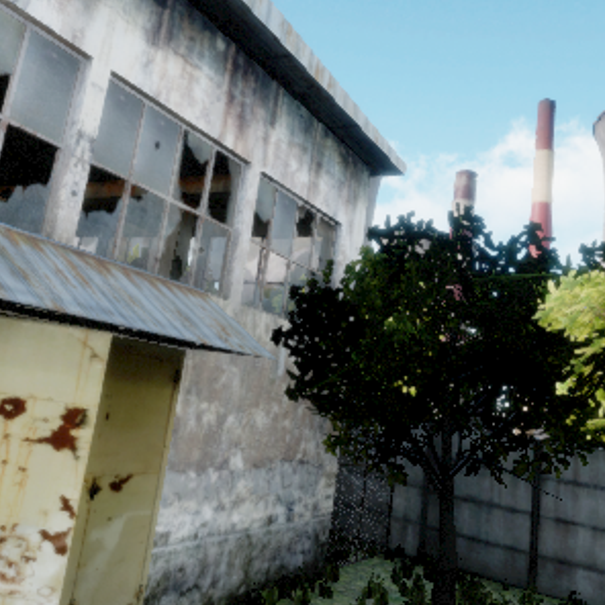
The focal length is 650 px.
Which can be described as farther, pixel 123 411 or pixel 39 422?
pixel 123 411

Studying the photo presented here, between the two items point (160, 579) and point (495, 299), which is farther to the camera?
point (495, 299)

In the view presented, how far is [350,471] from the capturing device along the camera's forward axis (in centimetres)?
2059

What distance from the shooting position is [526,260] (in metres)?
11.8

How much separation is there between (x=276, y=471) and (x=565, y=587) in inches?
345

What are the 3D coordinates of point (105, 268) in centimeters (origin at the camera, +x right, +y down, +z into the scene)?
(-265, -49, 851)

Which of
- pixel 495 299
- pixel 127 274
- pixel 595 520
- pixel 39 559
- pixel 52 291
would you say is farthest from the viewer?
pixel 595 520

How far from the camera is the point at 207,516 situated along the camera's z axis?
1157 cm

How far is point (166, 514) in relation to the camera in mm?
10598

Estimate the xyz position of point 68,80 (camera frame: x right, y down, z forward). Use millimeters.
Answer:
(-5352, -5075, 14043)

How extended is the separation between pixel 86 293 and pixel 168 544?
519 centimetres

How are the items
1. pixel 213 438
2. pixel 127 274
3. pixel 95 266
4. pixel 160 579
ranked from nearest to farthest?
pixel 95 266 < pixel 127 274 < pixel 160 579 < pixel 213 438

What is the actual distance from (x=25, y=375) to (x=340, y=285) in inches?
409

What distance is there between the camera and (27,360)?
5.95 metres

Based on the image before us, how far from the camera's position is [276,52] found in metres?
11.7

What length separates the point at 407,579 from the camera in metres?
15.4

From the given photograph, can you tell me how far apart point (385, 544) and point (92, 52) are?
52.7ft

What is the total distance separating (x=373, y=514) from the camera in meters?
20.1

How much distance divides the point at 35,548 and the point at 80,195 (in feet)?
14.9

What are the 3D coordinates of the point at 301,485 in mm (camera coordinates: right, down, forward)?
(-101, 3799, 14510)

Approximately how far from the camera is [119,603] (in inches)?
384

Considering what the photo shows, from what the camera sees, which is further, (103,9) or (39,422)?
(103,9)

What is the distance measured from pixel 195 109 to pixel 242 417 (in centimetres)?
565
